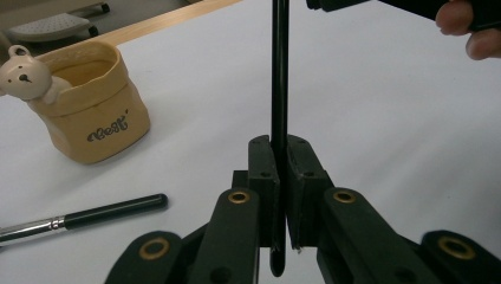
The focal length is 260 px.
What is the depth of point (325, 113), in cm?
26.4
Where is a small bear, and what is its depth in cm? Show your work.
Pixel: (28, 82)
Endpoints: (17, 96), (43, 64)
Size in pixels = √((43 - 17)² + (96 - 64)²) = 41 px
Real size ≈ 2.6 cm
Depth = focal length × real size / size in pixels = 260 × 2.6 / 41 = 16.5 cm
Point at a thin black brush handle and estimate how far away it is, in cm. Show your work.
Pixel: (80, 219)
Endpoints: (65, 222), (167, 199)
Size in pixels = √((167 - 65)² + (222 - 199)²) = 105 px
Real size ≈ 7.4 cm
Depth = focal length × real size / size in pixels = 260 × 7.4 / 105 = 18.3 cm
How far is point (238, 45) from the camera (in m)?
0.35
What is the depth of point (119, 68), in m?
0.20
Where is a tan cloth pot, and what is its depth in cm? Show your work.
Pixel: (96, 118)
Endpoints: (60, 50), (111, 156)
Size in pixels = √((111 - 60)² + (156 - 50)²) = 118 px
Real size ≈ 9.8 cm
Depth = focal length × real size / size in pixels = 260 × 9.8 / 118 = 21.6 cm
